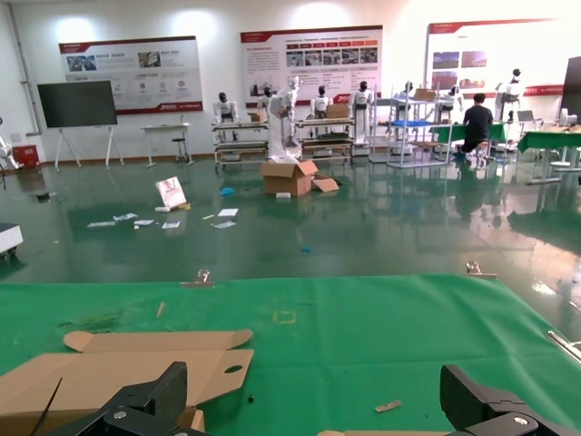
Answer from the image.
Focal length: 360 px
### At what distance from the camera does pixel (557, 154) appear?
5.96 meters

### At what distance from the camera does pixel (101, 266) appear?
2.88 meters

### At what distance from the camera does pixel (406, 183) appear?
5.43 meters

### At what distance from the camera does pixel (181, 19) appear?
6.66 meters

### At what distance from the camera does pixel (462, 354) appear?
0.52 meters

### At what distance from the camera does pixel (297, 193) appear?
4.38 meters

